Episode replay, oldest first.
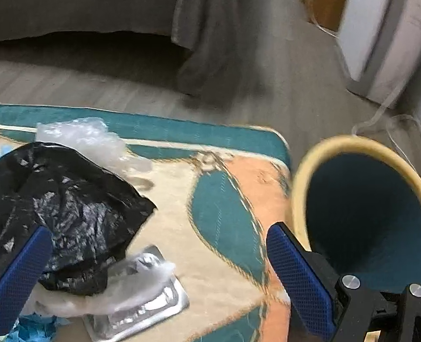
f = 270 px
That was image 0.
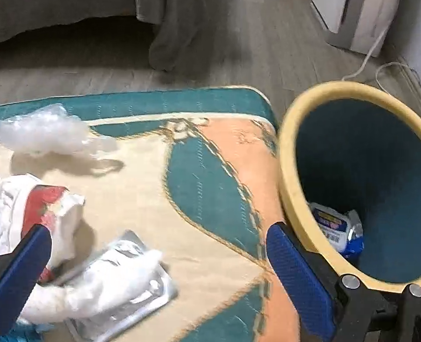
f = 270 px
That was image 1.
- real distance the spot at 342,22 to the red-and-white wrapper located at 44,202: 99.1 centimetres
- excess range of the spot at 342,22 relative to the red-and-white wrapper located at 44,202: 55.4 centimetres
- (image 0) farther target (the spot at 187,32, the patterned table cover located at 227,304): the spot at 187,32
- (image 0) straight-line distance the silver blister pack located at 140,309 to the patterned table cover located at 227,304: 7.8 centimetres
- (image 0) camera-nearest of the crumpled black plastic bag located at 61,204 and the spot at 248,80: the crumpled black plastic bag located at 61,204
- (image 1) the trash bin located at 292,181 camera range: 21.9 centimetres
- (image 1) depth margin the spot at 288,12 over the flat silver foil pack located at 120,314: 79.1 centimetres
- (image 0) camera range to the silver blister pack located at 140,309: 20.6 centimetres
